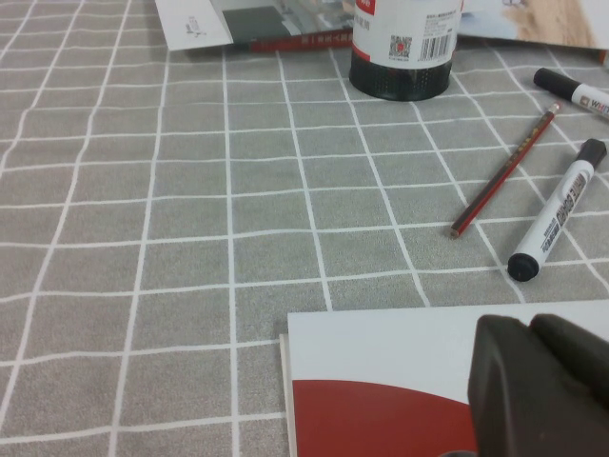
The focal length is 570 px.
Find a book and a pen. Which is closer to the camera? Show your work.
Book: at (375, 380), depth: about 25.7 cm
Pen: at (534, 249), depth: about 30.8 cm
Depths: 25.7 < 30.8
Answer: book
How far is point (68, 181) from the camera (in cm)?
37.8
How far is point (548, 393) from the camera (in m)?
0.08
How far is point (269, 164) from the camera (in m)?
0.40
